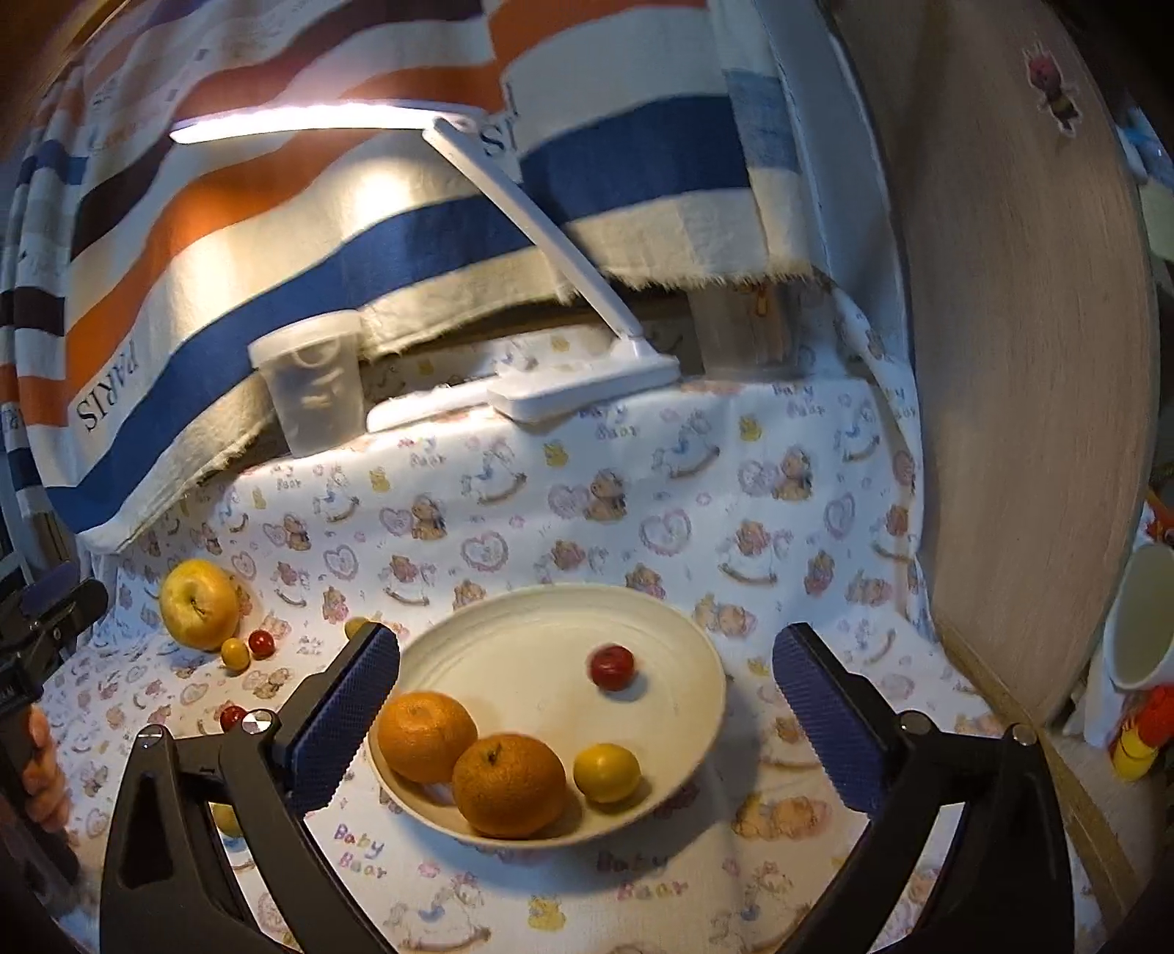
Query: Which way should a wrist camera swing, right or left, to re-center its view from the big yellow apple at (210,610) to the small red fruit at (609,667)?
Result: right
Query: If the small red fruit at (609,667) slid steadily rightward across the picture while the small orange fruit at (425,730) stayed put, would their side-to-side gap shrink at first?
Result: no
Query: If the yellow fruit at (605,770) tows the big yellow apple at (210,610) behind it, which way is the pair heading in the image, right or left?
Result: right
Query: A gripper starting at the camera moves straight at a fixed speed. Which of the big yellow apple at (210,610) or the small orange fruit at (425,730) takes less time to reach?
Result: the small orange fruit
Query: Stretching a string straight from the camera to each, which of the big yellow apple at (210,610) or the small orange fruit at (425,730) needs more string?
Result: the big yellow apple
